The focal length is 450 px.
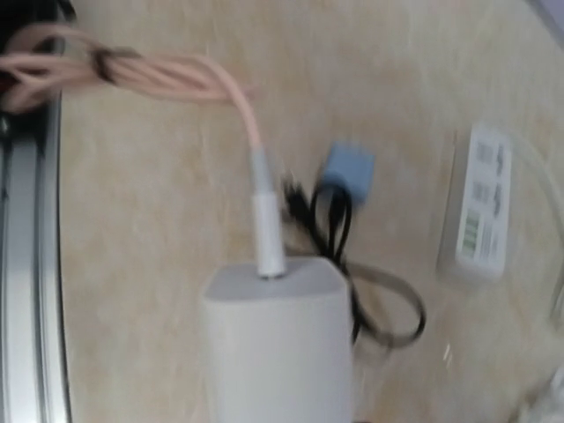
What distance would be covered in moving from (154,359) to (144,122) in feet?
0.691

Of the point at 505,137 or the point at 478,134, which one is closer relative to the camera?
the point at 478,134

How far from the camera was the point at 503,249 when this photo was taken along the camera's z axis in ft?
1.200

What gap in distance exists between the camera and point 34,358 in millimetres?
283

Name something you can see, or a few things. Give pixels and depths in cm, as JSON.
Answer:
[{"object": "white block", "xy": [278, 347], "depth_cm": 7.1}]

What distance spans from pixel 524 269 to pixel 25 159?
1.530ft

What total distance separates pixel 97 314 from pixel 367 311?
207 millimetres

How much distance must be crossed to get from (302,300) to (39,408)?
0.928 feet

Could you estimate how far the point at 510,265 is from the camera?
396 mm

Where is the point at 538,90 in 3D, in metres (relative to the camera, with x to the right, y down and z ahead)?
(0.350, -0.163, 0.540)

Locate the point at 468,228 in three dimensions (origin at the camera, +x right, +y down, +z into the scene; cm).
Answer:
(16.4, 1.5, 36.9)

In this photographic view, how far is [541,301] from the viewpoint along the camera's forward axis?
1.259 ft

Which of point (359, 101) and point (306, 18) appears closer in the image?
point (359, 101)

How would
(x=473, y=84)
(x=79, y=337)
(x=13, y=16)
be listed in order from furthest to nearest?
(x=473, y=84)
(x=13, y=16)
(x=79, y=337)

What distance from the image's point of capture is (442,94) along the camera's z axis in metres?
0.491

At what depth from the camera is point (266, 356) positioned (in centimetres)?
7.1

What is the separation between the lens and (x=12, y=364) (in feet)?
0.911

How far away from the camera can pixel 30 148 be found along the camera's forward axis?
1.182ft
